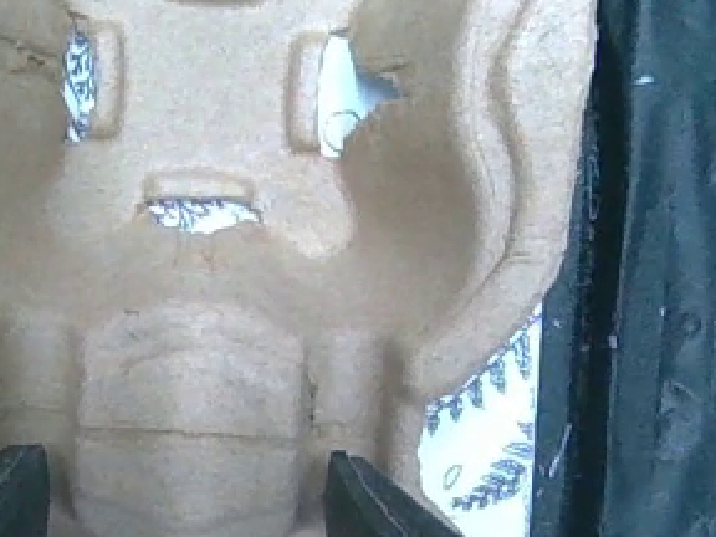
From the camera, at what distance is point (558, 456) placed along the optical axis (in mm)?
194

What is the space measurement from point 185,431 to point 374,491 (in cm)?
3.1

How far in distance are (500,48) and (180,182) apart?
6.3 centimetres

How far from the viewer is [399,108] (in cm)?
16.0

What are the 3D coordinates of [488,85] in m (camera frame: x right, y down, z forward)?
(0.018, -0.025, 0.145)

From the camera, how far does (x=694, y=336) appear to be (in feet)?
0.648

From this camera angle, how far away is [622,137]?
194 mm

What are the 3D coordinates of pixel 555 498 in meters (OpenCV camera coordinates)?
(0.038, 0.045, 0.194)

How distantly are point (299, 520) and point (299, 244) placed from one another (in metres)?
0.053

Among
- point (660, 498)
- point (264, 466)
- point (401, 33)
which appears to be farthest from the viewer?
point (660, 498)

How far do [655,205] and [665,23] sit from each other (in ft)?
0.109

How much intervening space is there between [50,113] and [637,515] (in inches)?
5.29

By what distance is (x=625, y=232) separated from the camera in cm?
19.5

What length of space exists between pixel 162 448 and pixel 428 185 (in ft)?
0.188

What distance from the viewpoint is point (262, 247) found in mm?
173

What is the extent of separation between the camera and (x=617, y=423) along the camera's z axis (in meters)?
0.196

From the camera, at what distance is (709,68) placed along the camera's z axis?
0.644 ft

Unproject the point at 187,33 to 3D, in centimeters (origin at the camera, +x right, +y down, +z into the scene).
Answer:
(-3.1, -4.2, 17.7)

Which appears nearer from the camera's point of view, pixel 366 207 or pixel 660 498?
pixel 366 207

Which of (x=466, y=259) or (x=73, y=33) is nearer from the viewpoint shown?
(x=466, y=259)

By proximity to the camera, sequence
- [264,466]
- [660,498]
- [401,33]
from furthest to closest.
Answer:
[660,498] → [401,33] → [264,466]

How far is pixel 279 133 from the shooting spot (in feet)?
0.590
